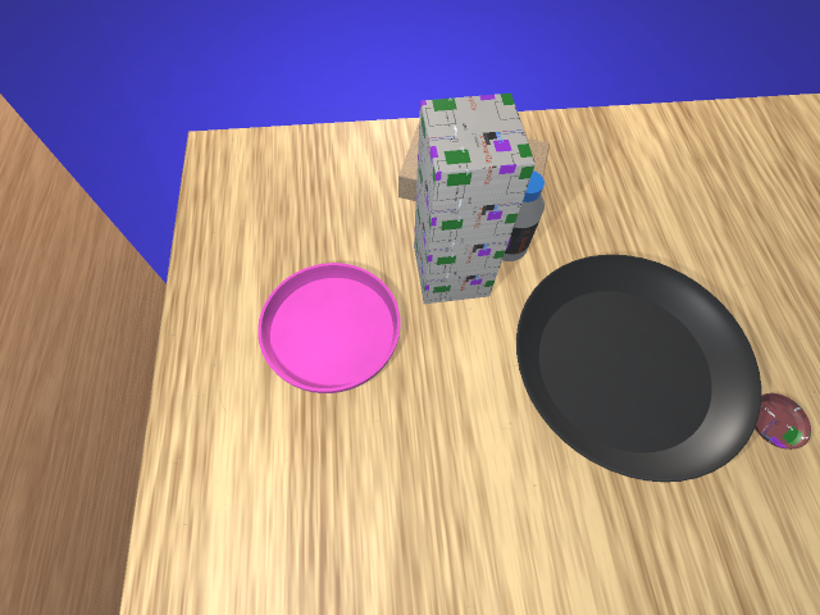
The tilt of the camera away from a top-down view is 27 deg.
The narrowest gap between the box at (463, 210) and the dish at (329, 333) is 31mm.
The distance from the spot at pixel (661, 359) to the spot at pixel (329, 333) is 344mm.
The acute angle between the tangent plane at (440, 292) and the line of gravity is 0 deg.
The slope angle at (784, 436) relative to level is 1 deg.
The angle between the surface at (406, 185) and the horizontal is 89 deg.
